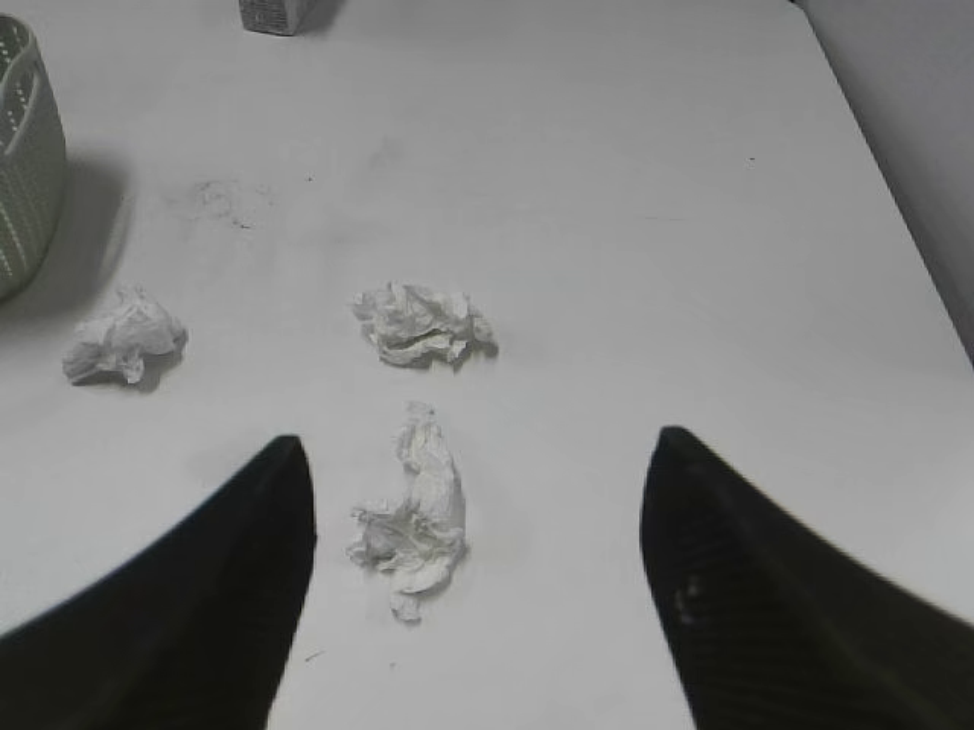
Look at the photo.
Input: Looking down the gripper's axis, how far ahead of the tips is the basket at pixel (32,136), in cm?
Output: 26.7 cm
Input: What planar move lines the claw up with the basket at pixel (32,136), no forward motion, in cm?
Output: left by 20.6 cm / up by 1.3 cm
